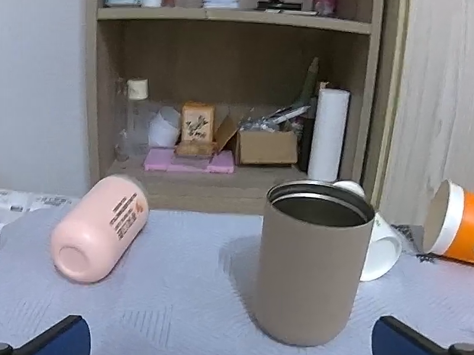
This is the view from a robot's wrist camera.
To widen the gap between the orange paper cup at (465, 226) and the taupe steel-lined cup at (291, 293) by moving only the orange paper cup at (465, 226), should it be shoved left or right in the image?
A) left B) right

B

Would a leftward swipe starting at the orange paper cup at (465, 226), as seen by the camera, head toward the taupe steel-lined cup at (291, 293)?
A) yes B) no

A

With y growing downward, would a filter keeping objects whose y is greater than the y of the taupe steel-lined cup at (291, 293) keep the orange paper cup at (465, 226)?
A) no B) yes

A

